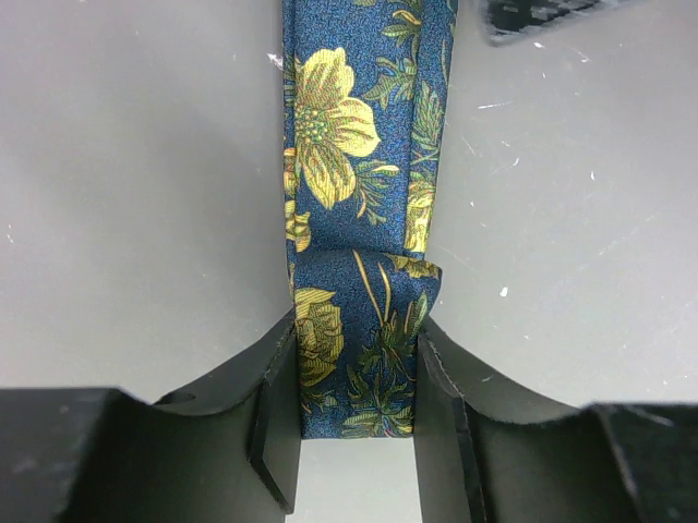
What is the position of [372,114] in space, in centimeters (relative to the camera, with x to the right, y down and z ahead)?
(0.5, -4.2, 12.1)

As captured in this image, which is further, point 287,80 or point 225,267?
point 225,267

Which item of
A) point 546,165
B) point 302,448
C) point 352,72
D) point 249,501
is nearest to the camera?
point 249,501

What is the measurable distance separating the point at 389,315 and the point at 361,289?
0.035ft

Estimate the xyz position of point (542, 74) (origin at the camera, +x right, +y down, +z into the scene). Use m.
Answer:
(0.058, -0.058, 0.130)

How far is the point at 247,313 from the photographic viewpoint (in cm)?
15.2

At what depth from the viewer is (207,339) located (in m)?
0.155

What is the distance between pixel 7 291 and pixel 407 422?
144 millimetres

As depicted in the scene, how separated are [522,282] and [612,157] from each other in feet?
0.165

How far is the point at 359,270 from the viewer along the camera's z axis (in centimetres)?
11.5

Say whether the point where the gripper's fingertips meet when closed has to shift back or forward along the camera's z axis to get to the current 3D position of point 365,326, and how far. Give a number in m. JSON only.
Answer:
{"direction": "back", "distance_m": 0.032}

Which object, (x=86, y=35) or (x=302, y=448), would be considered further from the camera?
(x=302, y=448)

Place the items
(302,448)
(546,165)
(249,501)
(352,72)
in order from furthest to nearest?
(302,448)
(546,165)
(352,72)
(249,501)

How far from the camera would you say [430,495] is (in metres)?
0.094

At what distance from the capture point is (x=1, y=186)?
0.136 meters

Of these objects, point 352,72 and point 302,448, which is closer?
point 352,72

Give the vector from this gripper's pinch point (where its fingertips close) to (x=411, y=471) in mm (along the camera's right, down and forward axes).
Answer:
(23, 68, 27)

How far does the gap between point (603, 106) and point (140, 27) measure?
0.469 ft

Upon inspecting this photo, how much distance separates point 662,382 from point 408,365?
0.118 metres

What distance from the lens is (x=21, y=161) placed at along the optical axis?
0.134m

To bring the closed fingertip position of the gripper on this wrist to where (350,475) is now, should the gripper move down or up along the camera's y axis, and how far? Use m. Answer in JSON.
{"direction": "down", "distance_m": 0.070}

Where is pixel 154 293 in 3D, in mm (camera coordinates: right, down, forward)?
(-70, 11, 149)

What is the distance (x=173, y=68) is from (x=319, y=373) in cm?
10.0

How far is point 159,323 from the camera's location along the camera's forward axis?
153 mm

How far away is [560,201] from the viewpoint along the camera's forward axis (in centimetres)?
14.3

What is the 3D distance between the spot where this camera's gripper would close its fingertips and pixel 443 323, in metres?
0.032

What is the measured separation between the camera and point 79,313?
151 millimetres
